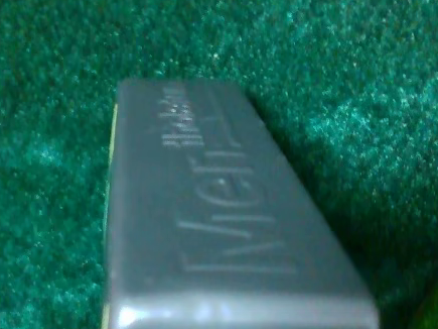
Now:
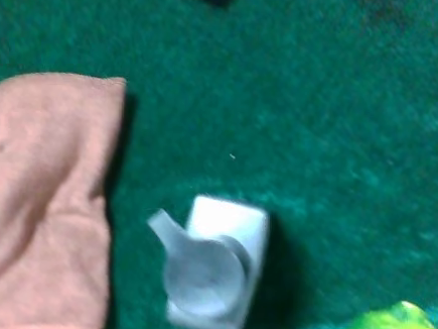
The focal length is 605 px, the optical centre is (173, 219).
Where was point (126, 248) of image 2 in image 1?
out of view
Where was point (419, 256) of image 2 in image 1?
out of view
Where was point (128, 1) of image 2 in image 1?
out of view
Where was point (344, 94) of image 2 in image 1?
out of view
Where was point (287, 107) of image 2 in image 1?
out of view
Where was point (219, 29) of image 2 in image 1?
out of view
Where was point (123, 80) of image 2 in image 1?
out of view
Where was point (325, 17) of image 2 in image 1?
out of view
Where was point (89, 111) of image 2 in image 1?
out of view
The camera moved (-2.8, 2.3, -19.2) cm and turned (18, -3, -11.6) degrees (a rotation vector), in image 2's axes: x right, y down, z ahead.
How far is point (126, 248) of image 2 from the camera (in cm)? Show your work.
Match in image 1: out of view, so can't triangulate
Depth by eye ≈ 37.7 cm
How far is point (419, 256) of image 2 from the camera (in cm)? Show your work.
Match in image 1: out of view, so can't triangulate
Depth by eye ≈ 34.8 cm
